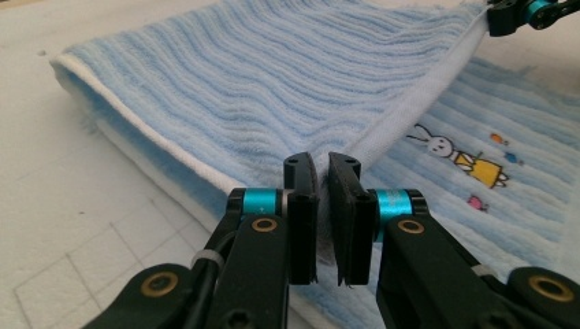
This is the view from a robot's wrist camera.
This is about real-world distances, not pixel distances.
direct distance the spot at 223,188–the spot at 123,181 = 6.7 cm.
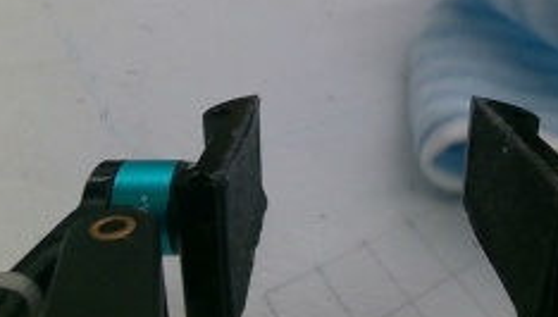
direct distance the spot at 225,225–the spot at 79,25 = 20.7 cm.
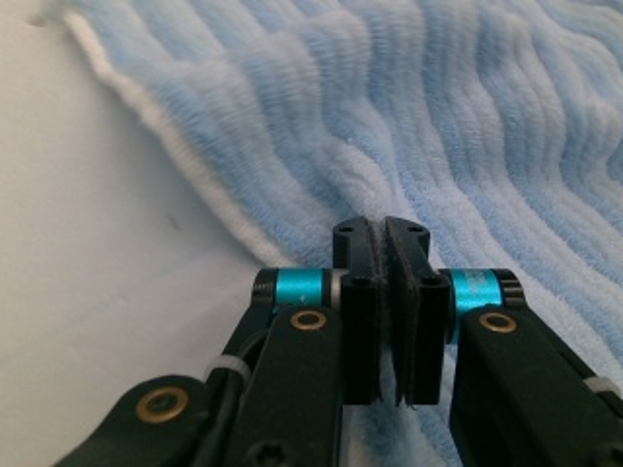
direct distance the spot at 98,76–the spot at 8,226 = 6.0 cm.
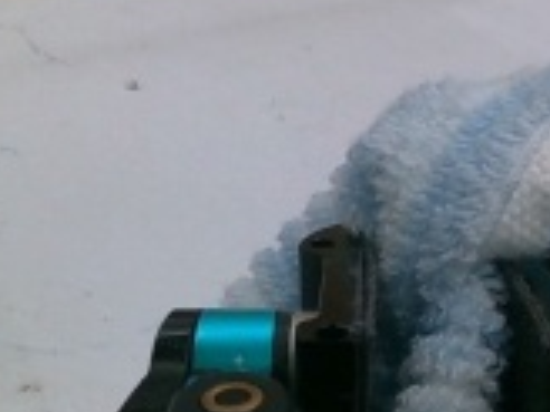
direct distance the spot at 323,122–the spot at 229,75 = 4.8 cm.
